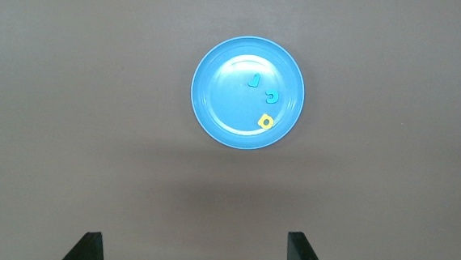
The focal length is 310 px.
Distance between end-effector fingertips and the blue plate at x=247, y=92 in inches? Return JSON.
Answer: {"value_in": 16.6}
